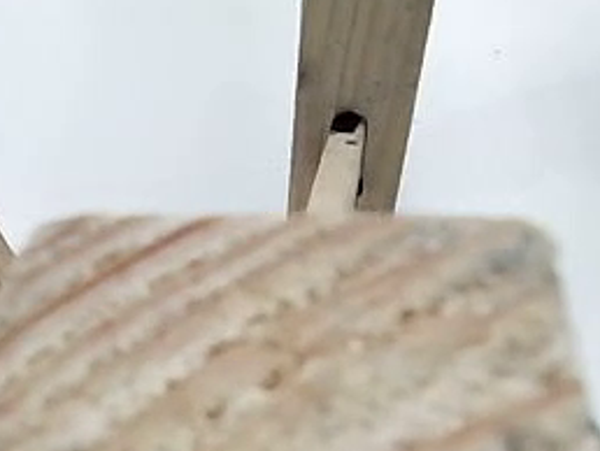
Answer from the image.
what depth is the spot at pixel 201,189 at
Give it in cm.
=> 38.7 cm
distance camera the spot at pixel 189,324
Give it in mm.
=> 62 mm
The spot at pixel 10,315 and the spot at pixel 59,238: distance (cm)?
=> 1.0 cm
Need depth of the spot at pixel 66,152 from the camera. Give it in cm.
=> 42.5 cm
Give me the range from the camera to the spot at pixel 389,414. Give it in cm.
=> 5.6 cm
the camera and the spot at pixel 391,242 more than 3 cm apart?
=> yep
